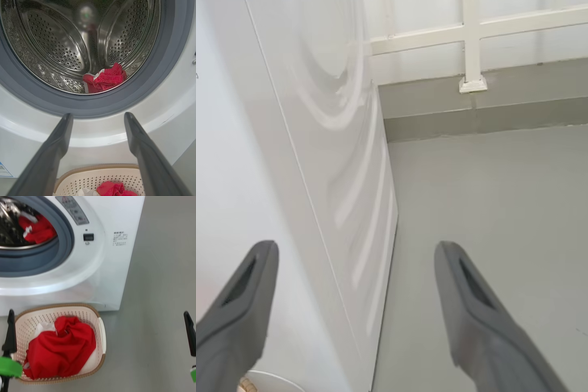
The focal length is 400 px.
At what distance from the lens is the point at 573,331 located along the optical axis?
0.564m

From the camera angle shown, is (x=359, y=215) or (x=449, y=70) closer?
(x=359, y=215)

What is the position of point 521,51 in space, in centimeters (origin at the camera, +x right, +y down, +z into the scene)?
(36.2, -40.6, 115.1)

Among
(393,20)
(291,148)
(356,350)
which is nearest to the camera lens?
(291,148)

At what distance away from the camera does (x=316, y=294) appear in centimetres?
34.7

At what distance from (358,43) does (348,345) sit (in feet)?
1.278

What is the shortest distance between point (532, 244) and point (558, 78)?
558mm

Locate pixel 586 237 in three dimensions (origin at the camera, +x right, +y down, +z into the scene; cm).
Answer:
(32.0, 6.9, 69.9)

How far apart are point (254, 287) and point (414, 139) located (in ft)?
3.266

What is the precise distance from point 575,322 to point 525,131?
0.538 m

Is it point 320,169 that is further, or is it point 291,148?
point 320,169

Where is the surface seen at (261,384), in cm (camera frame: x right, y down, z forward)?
(-15.1, 21.8, 44.4)

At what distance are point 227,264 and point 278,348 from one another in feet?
0.406

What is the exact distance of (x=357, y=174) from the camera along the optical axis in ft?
1.644

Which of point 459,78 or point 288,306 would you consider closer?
point 288,306

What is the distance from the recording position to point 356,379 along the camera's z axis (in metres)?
0.453

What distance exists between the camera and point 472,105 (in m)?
1.014

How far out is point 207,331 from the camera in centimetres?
6.7

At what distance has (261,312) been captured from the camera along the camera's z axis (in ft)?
0.262

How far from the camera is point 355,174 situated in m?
0.493

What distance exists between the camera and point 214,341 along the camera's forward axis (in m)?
0.065

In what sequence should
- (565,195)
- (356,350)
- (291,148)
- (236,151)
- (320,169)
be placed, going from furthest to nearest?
(565,195) → (356,350) → (320,169) → (291,148) → (236,151)

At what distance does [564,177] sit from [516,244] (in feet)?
0.719
